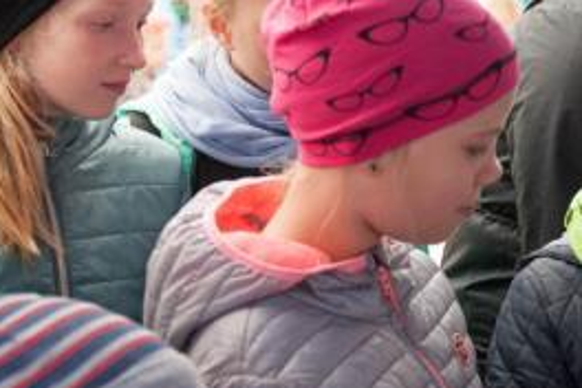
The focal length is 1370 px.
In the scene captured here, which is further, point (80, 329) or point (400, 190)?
point (400, 190)

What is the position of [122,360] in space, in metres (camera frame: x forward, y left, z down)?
(1.18, 0.14, 0.14)

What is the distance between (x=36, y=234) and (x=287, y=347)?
712 millimetres

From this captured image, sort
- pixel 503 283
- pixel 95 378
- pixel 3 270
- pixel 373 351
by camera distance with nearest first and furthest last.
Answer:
pixel 95 378, pixel 373 351, pixel 3 270, pixel 503 283

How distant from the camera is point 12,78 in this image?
6.92 ft

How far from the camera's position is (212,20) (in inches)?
105

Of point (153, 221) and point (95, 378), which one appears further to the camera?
point (153, 221)

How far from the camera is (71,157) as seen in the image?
7.02ft

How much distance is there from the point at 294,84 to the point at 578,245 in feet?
1.94

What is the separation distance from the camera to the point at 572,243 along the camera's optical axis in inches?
76.8

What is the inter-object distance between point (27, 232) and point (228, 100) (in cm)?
59

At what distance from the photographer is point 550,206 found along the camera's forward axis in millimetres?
2265

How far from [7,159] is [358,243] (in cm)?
70

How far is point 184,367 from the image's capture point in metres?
1.21

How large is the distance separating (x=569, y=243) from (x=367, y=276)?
1.80 ft

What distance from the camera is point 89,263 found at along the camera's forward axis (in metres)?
2.07

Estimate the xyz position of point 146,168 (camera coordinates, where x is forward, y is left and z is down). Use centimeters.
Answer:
(220, 22, -4)

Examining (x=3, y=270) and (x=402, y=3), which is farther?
(x=3, y=270)

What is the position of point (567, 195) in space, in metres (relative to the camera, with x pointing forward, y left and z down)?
(2.26, -0.46, 0.00)

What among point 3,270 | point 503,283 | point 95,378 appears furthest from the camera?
point 503,283

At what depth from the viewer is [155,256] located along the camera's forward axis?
5.21 ft

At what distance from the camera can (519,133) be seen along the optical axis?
2.30 meters

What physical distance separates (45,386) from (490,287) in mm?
1309
